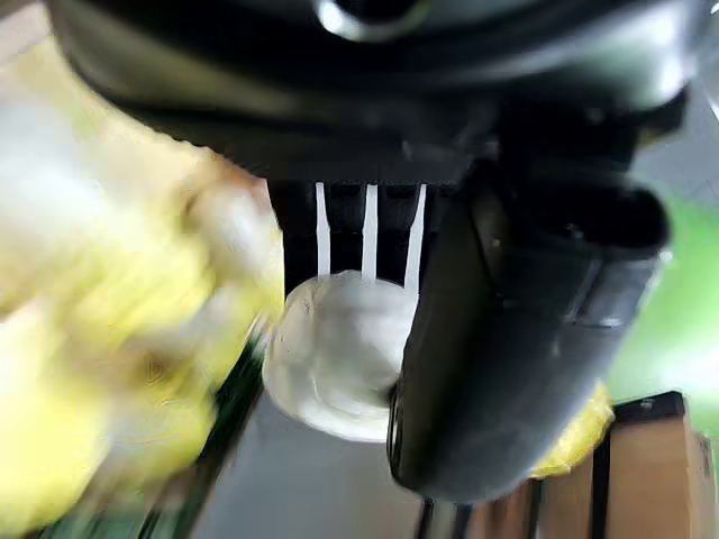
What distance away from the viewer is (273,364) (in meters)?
0.116

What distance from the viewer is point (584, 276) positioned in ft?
0.147

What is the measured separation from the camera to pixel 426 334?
0.218 feet

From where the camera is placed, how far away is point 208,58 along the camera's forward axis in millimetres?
44

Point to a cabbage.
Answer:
[331, 349]

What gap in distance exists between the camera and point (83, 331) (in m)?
0.232

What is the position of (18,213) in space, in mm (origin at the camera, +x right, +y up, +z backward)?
(-191, 38, -179)

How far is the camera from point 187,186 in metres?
0.292

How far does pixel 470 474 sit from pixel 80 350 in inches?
10.97

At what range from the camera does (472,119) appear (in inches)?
2.01

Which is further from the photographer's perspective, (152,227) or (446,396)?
(152,227)

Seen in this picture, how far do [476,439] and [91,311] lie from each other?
0.267 metres

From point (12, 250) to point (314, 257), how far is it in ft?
0.580

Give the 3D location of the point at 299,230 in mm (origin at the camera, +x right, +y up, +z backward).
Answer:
(-30, 21, -133)

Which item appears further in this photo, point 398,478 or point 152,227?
point 152,227

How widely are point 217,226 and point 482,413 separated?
32.7 centimetres

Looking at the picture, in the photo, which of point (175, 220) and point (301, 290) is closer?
point (301, 290)

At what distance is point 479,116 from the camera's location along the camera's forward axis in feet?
0.165
